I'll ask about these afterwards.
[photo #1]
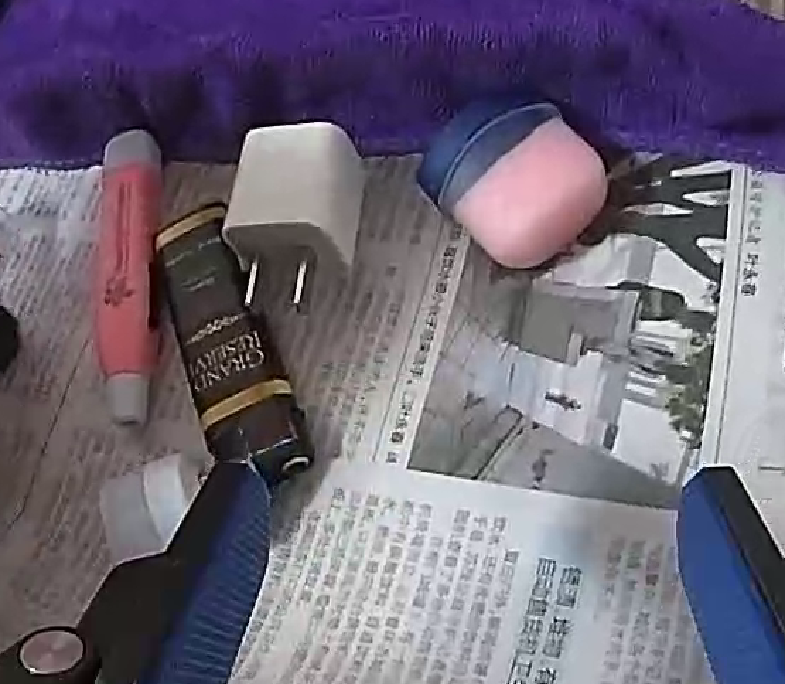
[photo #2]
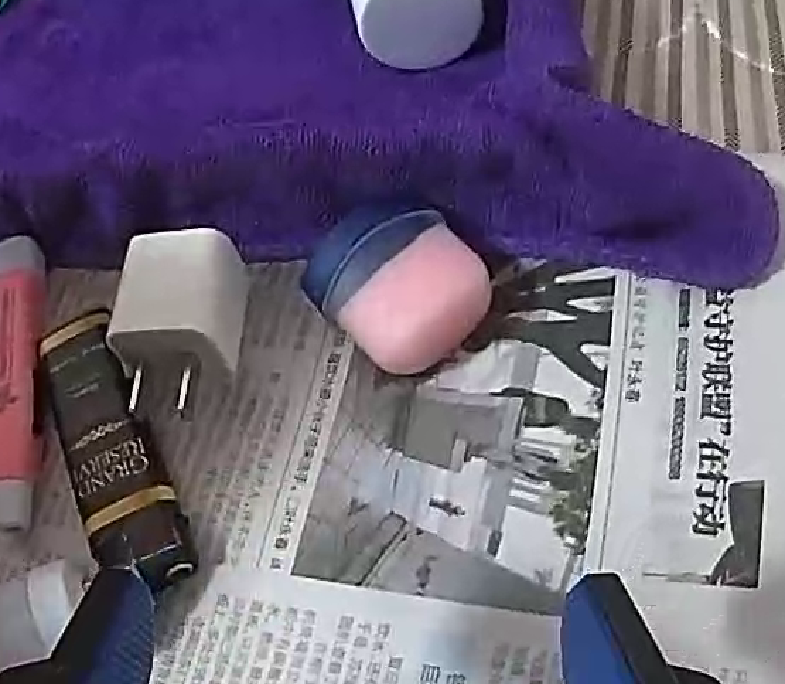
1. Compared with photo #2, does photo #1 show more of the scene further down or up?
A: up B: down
B
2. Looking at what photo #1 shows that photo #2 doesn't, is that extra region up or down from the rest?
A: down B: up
A
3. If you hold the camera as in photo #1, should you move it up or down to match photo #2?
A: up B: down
A
